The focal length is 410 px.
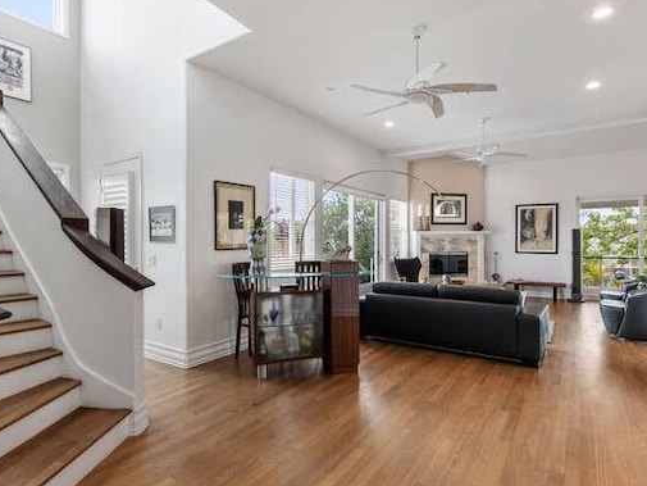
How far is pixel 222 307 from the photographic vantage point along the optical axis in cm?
480

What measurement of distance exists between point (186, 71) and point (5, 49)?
2614mm

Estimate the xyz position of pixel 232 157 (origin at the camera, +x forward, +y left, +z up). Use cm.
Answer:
(490, 107, 101)

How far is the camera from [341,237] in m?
7.29

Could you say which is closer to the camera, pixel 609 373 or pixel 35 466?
pixel 35 466

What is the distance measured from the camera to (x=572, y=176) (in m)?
8.96

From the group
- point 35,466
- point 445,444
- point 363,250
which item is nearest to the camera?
point 35,466

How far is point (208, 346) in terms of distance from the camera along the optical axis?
457cm

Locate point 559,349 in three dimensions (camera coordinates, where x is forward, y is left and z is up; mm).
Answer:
(4929, -2834, -1279)

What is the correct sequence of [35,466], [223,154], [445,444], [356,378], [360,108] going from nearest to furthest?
[35,466] < [445,444] < [356,378] < [223,154] < [360,108]

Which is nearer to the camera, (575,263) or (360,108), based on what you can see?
(360,108)

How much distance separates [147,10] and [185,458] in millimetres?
4760

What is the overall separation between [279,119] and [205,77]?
129 cm

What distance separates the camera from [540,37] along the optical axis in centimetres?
386

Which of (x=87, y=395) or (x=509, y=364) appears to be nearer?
(x=87, y=395)

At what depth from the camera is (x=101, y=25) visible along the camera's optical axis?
5.40 meters

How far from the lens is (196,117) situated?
176 inches

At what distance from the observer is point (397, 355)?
4660mm

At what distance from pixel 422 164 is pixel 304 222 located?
453 cm

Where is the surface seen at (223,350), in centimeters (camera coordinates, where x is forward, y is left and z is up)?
(476, 114, -124)

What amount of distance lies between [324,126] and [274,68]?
2110 mm

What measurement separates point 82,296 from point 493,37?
4.07m

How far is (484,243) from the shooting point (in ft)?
32.1
